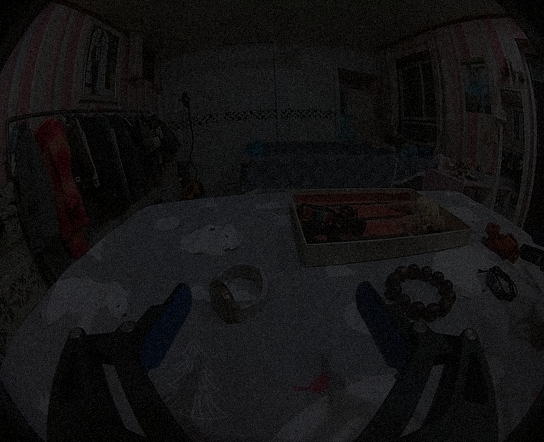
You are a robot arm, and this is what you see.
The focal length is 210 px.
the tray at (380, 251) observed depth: 26.3 centimetres
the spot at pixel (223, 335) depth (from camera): 17.7 centimetres
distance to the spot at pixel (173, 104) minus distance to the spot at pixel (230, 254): 256.1 centimetres
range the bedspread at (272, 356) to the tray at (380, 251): 20.1 centimetres
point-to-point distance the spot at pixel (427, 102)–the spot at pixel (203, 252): 349.7 centimetres
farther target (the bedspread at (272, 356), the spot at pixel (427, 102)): the spot at pixel (427, 102)
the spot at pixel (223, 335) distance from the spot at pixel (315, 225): 22.6 centimetres
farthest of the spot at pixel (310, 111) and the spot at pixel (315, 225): the spot at pixel (310, 111)
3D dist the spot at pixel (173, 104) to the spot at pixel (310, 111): 236.0 centimetres
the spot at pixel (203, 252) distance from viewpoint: 31.1 centimetres
